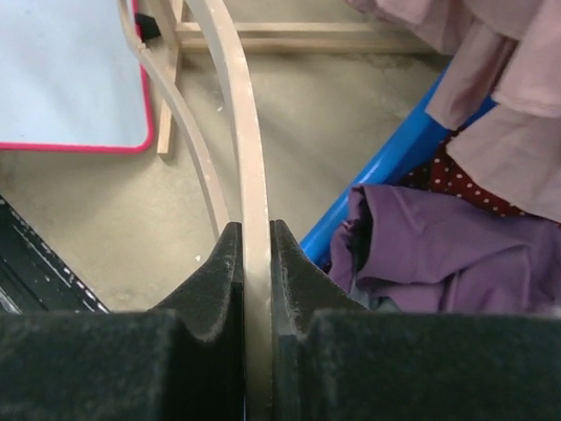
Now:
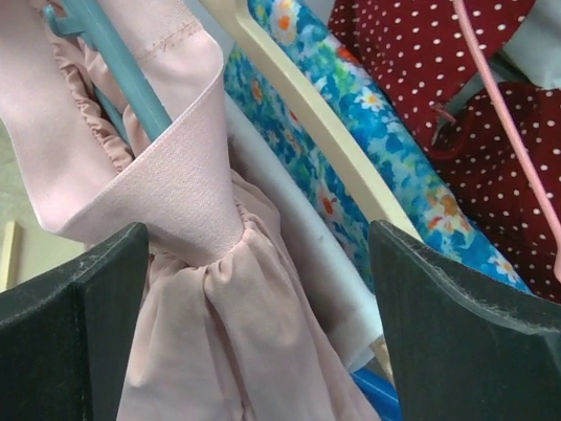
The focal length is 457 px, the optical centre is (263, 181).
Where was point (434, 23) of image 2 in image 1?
out of view
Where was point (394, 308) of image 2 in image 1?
on the gripper
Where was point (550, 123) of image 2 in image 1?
out of view
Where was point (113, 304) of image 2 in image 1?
on the gripper
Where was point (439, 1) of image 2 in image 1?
out of view
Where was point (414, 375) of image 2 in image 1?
on the gripper
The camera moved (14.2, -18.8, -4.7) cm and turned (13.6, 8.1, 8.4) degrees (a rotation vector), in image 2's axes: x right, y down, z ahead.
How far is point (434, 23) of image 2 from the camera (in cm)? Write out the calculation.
Match in image 1: out of view, so can't triangulate
Depth: about 27.6 cm
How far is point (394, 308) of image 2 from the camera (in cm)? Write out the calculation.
Match in image 1: it moves with the camera, so can't triangulate
Depth: about 12.1 cm
